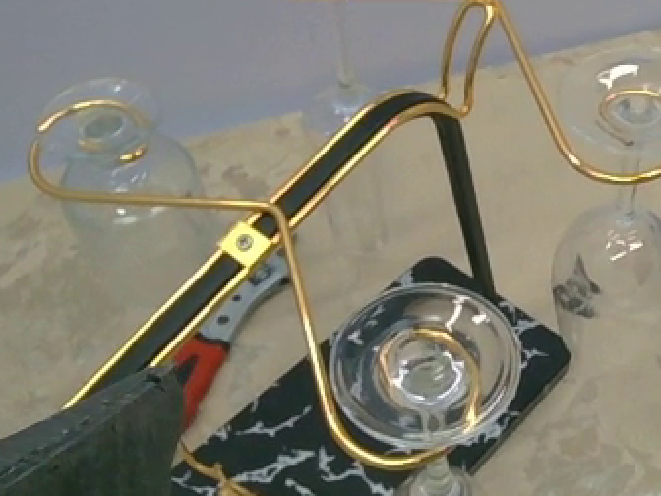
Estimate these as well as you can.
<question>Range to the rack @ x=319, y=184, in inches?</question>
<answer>14.5in.</answer>
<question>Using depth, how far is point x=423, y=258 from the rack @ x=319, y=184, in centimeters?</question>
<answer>31.7cm.</answer>
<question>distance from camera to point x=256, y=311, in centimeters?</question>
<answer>65.0cm.</answer>
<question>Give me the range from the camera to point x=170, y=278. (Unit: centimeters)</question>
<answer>47.9cm.</answer>
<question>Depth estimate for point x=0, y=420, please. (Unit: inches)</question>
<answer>23.9in.</answer>
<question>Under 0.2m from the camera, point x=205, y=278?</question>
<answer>No.</answer>
